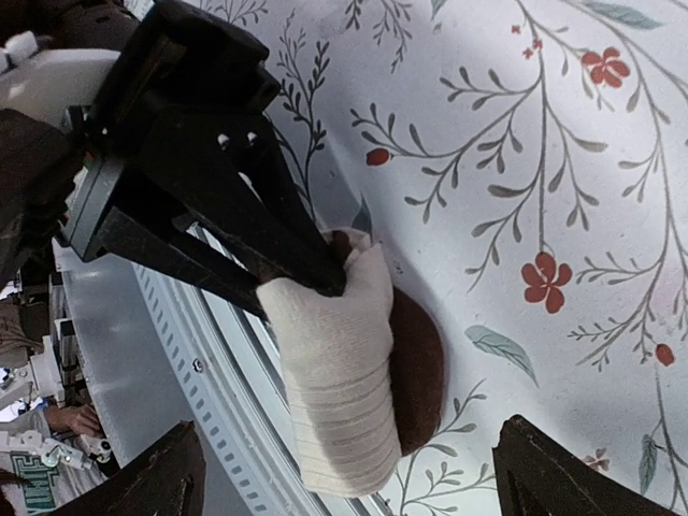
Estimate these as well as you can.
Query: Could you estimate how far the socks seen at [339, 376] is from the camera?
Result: 0.109 m.
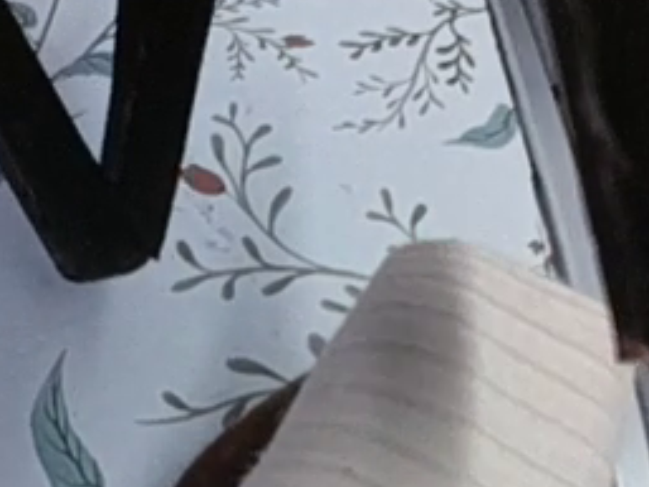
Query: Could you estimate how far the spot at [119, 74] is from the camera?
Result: 0.134 m.
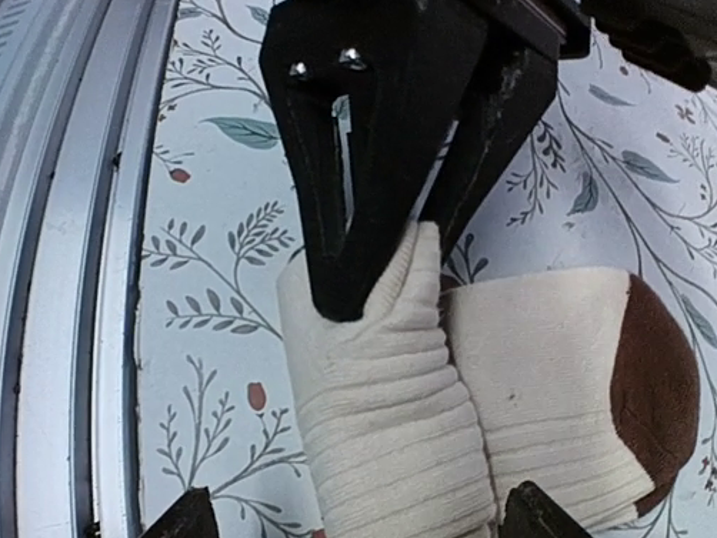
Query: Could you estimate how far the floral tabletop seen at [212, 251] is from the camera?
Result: 0.158 m.
